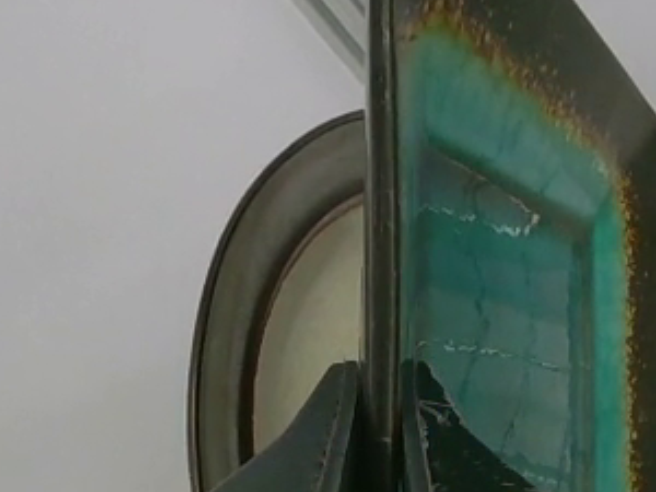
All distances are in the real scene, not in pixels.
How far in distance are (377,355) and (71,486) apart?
294 millimetres

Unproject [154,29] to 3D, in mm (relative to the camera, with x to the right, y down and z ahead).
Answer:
(-93, -116, 475)

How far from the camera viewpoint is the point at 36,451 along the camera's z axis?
0.372 meters

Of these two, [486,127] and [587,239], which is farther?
[587,239]

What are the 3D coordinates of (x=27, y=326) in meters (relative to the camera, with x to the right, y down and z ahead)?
(-0.131, 0.036, 0.384)

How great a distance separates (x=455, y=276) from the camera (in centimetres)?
15.9

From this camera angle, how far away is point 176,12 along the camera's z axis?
0.489m

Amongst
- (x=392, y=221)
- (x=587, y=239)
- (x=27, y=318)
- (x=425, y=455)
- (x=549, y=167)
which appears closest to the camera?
(x=425, y=455)

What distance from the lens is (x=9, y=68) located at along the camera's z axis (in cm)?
40.6

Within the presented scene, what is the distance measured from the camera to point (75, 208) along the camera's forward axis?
0.414 m

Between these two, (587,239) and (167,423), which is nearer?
(587,239)

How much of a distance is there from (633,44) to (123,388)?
36.4 cm

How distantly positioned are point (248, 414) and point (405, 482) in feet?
0.415

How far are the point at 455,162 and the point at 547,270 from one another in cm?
5.4

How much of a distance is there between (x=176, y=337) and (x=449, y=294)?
0.302 metres

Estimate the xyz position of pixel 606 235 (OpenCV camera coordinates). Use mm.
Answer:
(80, -3, 241)

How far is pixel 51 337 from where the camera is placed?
1.279 ft

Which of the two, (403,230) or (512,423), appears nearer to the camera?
(403,230)

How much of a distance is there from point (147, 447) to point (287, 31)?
0.281 metres

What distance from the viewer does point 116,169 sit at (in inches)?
17.17

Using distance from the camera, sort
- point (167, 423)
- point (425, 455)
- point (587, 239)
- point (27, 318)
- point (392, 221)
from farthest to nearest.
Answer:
point (167, 423)
point (27, 318)
point (587, 239)
point (392, 221)
point (425, 455)

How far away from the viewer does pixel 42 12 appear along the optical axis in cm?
42.5

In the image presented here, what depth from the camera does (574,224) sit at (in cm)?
21.8
